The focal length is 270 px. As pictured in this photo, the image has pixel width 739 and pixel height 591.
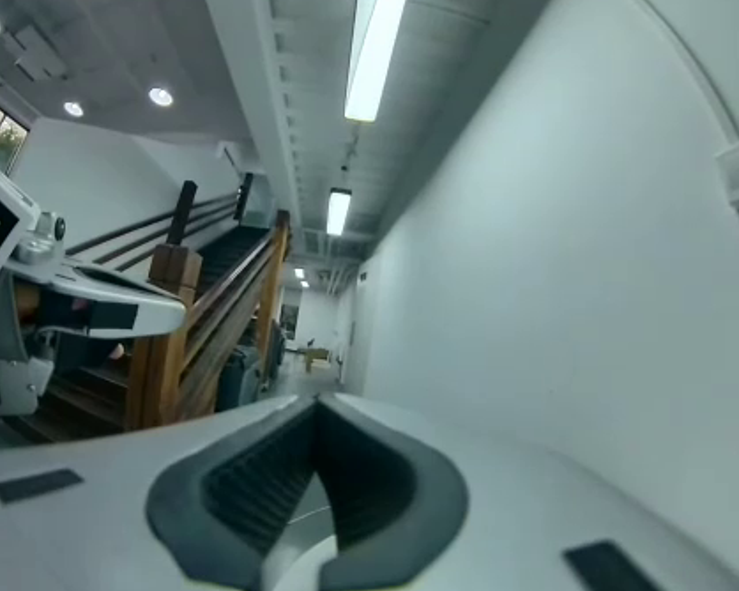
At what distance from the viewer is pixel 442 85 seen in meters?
1.409

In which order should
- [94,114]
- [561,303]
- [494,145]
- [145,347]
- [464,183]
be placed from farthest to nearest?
[94,114] → [464,183] → [494,145] → [145,347] → [561,303]

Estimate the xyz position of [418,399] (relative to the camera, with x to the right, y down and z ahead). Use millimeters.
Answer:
(300, 620, 1599)

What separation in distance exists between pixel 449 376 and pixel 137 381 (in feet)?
4.561

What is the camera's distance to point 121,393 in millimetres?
1308

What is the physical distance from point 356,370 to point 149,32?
431.0cm

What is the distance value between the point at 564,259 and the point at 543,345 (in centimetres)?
25.0

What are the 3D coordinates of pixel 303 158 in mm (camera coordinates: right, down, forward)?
(-624, -1348, 2343)

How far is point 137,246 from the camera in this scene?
2.141 metres

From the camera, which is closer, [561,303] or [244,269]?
[561,303]

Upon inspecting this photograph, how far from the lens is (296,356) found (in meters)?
4.554

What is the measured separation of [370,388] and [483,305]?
2022 mm

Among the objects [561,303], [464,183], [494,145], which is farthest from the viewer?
[464,183]

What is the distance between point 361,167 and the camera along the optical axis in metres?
2.481

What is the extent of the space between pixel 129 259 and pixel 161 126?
5.573ft

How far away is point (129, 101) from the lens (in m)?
1.698

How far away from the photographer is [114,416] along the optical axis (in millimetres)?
1147

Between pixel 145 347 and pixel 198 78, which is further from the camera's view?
pixel 198 78

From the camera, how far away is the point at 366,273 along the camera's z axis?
3.889 meters

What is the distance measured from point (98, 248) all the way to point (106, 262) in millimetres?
172

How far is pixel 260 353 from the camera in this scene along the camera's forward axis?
115.02 inches

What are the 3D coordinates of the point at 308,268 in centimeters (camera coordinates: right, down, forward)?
(-101.9, -45.3, 437.6)
